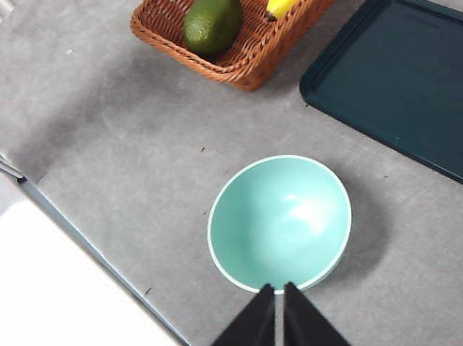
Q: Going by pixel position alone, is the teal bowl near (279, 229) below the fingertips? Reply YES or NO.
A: NO
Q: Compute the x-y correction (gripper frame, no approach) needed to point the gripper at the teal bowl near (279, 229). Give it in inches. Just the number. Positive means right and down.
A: 0.1, 3.9
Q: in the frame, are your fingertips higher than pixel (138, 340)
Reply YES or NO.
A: YES
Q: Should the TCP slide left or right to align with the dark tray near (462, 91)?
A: right
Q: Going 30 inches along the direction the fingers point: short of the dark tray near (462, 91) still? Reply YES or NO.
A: NO
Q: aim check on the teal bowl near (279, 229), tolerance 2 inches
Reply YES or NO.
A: NO
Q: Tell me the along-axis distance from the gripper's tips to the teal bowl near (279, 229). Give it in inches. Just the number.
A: 9.9
